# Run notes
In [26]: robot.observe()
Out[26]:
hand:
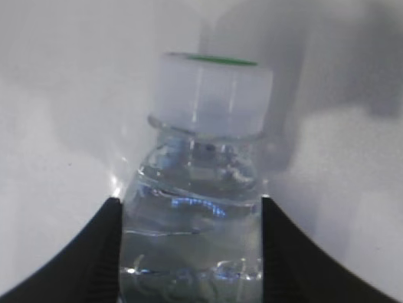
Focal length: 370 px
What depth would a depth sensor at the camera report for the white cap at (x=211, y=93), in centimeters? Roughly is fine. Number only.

13

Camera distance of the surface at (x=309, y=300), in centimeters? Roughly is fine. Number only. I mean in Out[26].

7

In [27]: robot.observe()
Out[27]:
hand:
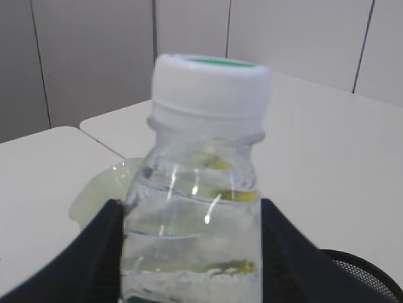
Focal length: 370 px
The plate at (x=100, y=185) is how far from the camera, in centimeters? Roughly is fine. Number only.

46

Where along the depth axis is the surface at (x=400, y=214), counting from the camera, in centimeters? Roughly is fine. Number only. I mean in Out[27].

52

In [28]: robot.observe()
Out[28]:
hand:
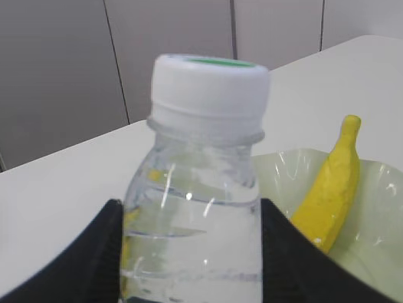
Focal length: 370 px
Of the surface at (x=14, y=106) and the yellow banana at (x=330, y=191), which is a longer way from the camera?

surface at (x=14, y=106)

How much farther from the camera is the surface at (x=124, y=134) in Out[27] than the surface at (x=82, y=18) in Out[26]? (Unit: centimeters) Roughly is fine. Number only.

58

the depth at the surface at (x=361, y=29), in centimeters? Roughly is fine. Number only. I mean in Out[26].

12

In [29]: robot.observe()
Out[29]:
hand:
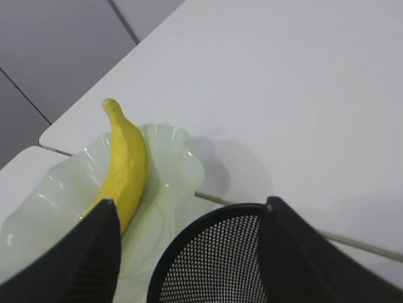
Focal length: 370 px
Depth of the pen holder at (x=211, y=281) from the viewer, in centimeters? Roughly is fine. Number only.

21

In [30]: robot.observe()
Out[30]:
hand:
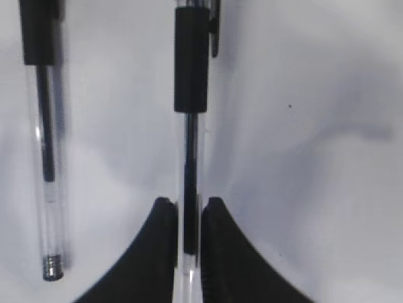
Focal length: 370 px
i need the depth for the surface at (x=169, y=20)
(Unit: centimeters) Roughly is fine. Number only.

13

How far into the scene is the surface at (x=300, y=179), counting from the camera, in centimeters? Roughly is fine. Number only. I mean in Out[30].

14

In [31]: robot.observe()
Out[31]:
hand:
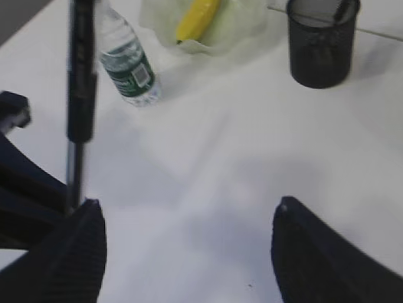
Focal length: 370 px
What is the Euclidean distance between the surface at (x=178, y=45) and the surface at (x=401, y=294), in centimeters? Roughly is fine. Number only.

52

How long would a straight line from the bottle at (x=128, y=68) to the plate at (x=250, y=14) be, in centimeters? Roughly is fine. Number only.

24

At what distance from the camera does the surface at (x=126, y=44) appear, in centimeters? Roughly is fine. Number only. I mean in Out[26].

13

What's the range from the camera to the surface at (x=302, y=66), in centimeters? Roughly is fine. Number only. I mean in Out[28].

78

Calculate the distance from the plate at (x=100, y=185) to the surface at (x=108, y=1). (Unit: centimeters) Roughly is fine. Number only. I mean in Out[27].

93

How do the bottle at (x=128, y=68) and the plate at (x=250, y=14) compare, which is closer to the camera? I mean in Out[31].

bottle

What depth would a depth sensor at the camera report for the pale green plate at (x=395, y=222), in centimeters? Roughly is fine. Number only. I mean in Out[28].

33

